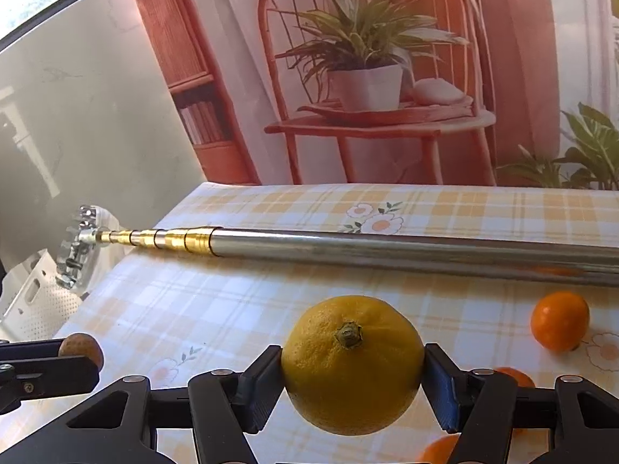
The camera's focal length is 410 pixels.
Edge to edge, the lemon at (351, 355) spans 4 centimetres.
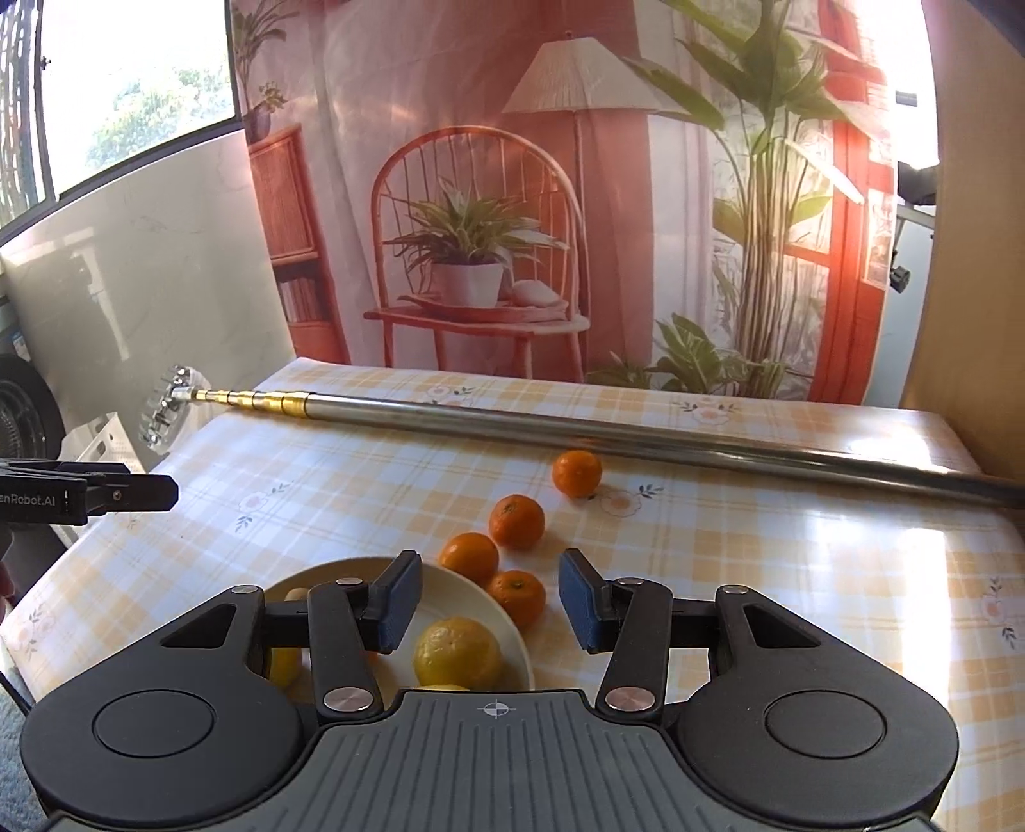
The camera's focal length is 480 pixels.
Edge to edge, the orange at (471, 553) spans 4 centimetres.
